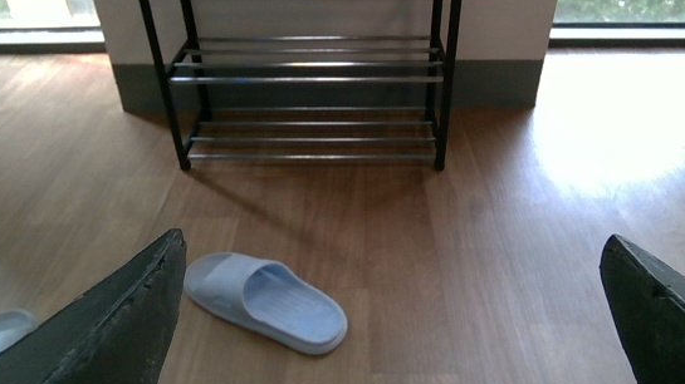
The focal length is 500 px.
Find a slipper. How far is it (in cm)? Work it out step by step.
Pixel: (254, 293)
Edges: (254, 329), (282, 263)
Apparent span = √((282 - 254)² + (329 - 263)²) = 72 px
Actual span ≈ 9.6 cm
Distance = focal length × actual span / apparent span = 500 × 9.6 / 72 = 66.7 cm
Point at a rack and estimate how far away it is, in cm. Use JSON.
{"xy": [209, 60], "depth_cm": 109.4}
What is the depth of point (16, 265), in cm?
75.7
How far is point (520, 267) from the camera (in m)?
0.75
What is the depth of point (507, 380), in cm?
60.8
